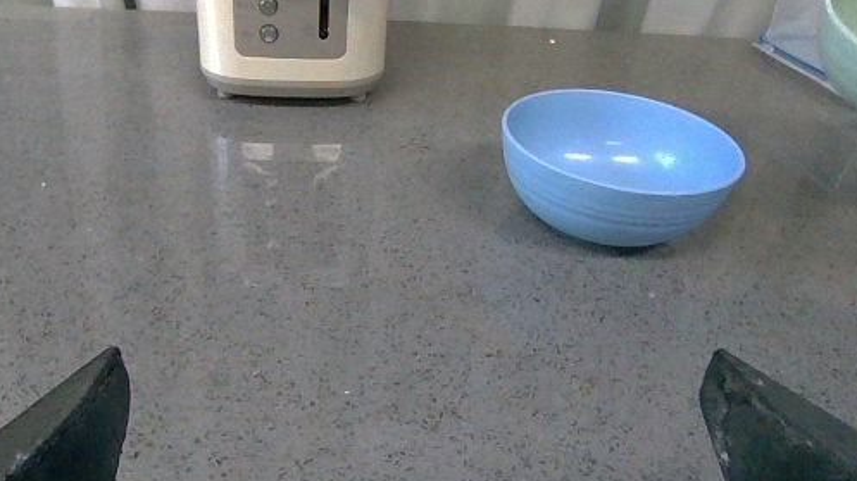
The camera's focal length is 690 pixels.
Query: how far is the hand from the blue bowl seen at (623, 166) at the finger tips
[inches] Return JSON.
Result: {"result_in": 16.1}
